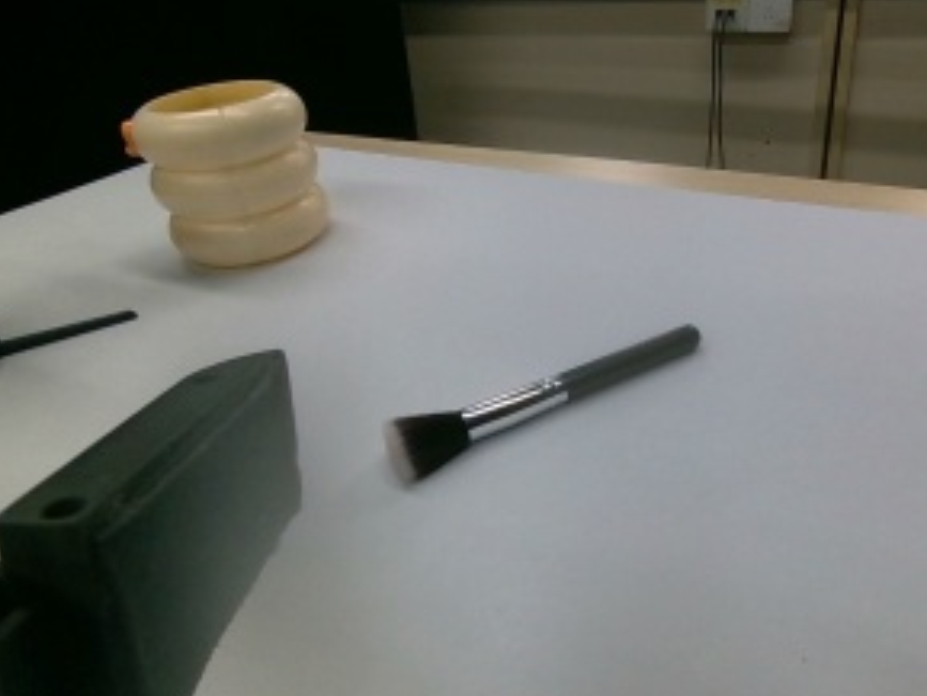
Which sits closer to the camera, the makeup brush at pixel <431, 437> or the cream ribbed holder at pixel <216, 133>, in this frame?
makeup brush

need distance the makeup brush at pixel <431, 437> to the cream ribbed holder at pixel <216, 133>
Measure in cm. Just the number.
25.0

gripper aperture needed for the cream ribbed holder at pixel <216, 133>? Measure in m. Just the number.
0.097

